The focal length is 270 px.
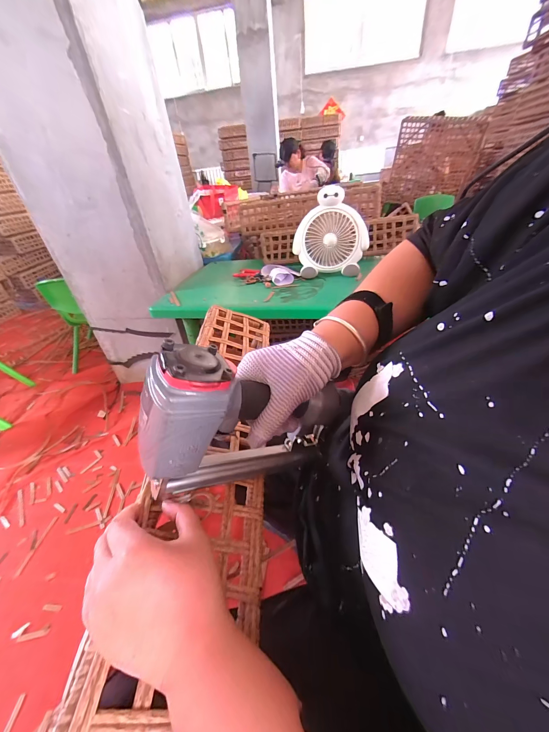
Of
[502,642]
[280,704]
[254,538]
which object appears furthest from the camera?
[254,538]

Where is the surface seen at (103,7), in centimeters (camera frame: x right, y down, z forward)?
(-48.3, -101.6, 77.4)

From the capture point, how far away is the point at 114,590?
0.591 ft

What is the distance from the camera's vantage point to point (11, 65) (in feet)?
2.420

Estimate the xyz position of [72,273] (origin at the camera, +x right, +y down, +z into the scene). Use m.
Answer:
(-0.818, -0.375, 1.105)

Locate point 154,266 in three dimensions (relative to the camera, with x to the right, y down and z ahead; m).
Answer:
(-0.454, -0.374, 1.031)

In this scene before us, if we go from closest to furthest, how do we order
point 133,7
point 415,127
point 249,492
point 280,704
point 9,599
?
1. point 280,704
2. point 249,492
3. point 9,599
4. point 133,7
5. point 415,127

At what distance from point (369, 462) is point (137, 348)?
131.5 centimetres

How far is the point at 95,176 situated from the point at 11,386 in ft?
4.556

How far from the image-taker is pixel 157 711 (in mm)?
188

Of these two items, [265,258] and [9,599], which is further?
[265,258]

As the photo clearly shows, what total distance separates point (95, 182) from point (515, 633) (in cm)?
125.2

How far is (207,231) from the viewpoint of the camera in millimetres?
1348

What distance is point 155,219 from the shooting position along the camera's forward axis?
970 millimetres

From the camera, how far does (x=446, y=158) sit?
2.009m

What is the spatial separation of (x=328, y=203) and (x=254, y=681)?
102.7 cm

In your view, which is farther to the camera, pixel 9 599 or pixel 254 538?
pixel 9 599

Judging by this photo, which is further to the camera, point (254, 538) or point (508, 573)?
point (254, 538)

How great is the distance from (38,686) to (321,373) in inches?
40.10

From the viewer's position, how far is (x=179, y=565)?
19.9 cm

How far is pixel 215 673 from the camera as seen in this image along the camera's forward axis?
0.164 meters

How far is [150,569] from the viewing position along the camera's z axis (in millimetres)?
190

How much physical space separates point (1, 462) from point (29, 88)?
4.353ft
